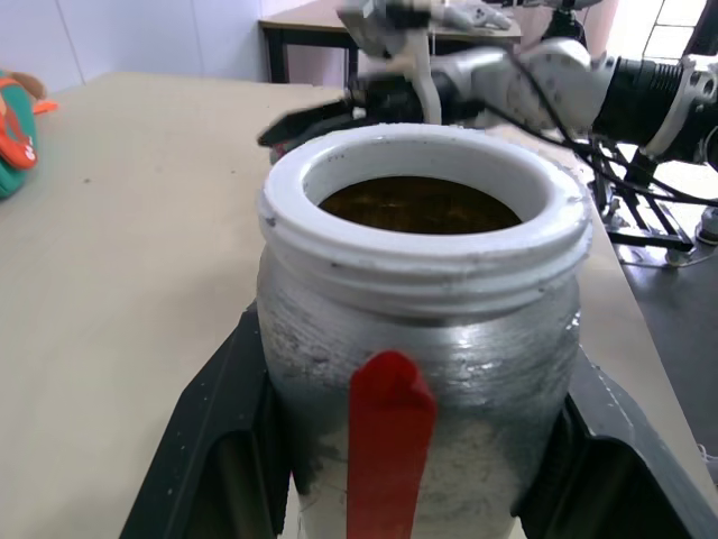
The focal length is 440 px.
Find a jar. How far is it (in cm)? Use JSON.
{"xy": [479, 308], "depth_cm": 5.3}
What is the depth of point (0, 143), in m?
0.412
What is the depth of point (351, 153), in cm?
6.8
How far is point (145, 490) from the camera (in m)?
0.055
